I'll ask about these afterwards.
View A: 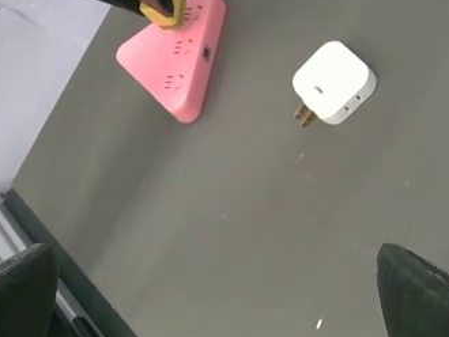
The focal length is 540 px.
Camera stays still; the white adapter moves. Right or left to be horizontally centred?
left
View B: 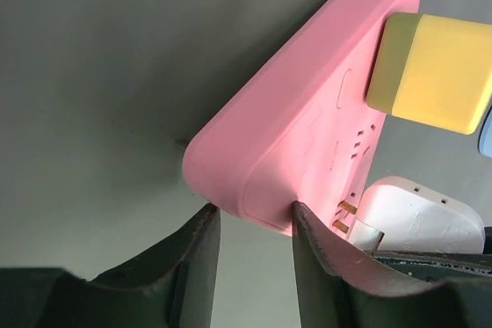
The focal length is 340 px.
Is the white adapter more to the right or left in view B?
right
